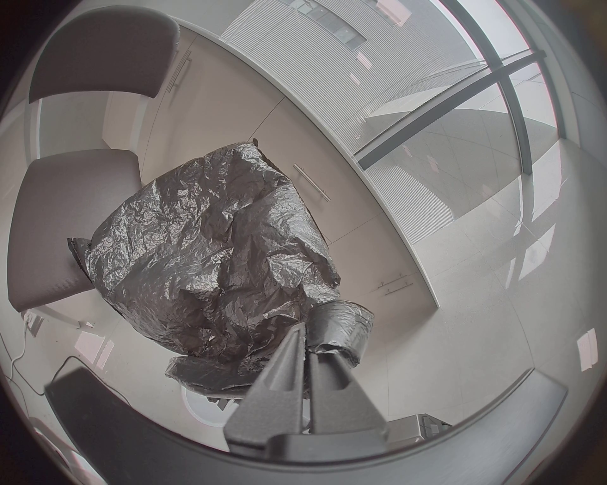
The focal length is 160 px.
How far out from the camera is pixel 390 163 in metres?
0.806

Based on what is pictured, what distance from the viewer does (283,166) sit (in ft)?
1.507

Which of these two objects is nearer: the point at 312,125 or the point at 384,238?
the point at 312,125

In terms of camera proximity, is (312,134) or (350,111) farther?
(350,111)

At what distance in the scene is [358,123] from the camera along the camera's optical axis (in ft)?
2.337

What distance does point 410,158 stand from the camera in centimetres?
76.1

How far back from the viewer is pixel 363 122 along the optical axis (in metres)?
0.704

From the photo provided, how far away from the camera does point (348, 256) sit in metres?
0.648

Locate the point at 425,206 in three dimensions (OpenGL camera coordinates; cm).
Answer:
(82.3, 24.5, -94.0)

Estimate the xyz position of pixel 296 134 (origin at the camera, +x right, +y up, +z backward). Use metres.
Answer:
(-0.021, 0.295, -0.395)

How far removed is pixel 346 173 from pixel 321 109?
543 mm

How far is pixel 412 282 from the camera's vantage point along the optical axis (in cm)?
68.7

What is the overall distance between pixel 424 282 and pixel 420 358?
1.460 ft

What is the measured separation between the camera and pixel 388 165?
2.687 feet

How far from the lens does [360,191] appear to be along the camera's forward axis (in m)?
0.471

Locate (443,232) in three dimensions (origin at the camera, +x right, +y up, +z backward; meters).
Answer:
(1.081, 0.079, -1.027)

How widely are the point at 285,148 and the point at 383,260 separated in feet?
1.800

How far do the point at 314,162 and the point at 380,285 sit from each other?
2.050ft

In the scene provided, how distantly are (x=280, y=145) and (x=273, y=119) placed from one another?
76 mm

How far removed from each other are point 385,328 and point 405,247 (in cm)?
69.6

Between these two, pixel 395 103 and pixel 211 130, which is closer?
pixel 211 130

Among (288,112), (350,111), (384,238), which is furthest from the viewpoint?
(350,111)

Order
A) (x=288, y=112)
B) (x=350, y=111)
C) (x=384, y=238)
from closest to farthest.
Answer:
(x=288, y=112) → (x=384, y=238) → (x=350, y=111)
